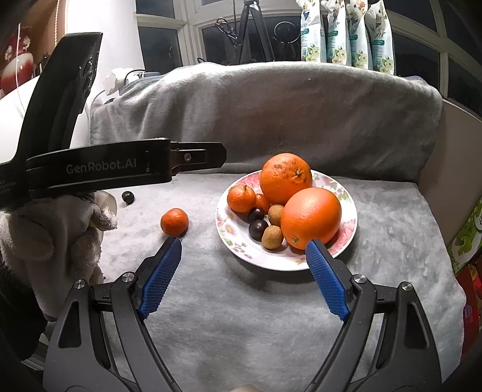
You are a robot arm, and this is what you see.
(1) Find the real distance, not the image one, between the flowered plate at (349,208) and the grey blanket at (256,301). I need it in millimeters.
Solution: 156mm
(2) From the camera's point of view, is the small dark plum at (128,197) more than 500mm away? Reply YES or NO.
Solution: NO
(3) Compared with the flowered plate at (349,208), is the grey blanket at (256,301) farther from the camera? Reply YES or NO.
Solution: NO
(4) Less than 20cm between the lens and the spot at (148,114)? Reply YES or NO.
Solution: NO
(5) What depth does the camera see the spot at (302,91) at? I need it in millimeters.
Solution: 240mm
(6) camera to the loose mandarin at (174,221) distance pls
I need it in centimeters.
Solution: 23.1cm
